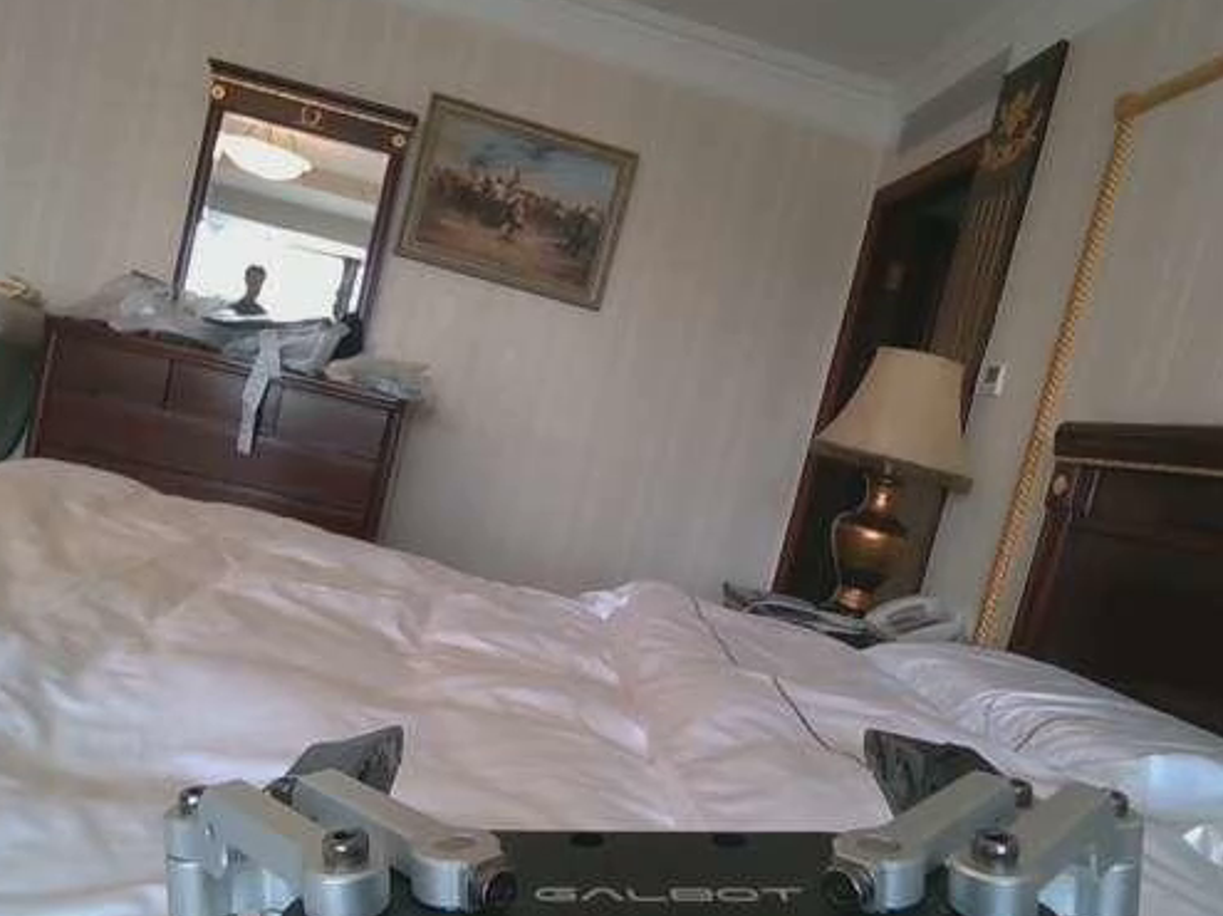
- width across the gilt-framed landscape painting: 0.8 m
